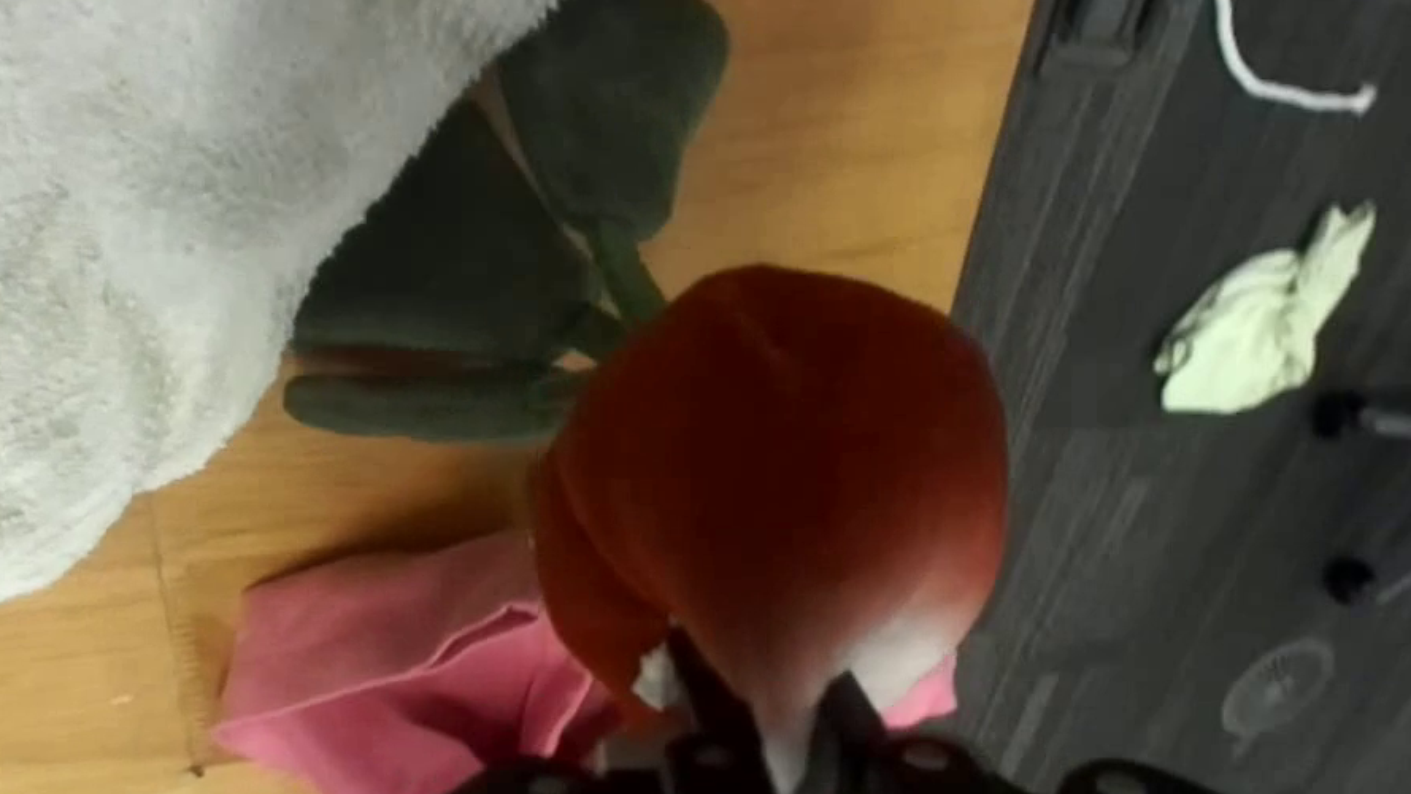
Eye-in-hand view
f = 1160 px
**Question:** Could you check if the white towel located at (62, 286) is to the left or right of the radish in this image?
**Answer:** left

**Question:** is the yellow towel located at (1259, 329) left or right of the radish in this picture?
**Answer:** right

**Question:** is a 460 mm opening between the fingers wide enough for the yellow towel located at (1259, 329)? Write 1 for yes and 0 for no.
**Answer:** 1

